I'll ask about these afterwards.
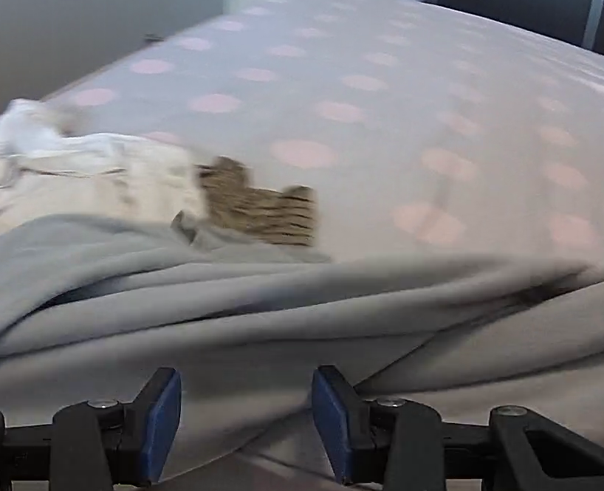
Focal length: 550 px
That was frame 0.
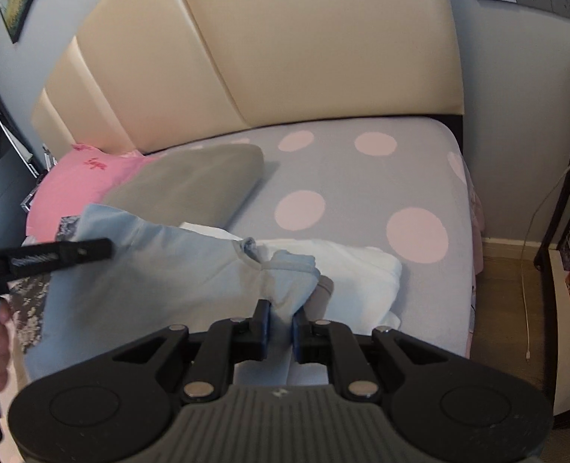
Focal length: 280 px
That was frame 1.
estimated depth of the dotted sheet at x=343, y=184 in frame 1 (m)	0.369
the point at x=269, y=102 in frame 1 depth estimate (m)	0.530
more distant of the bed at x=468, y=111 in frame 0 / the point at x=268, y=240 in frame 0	bed at x=468, y=111 in frame 0
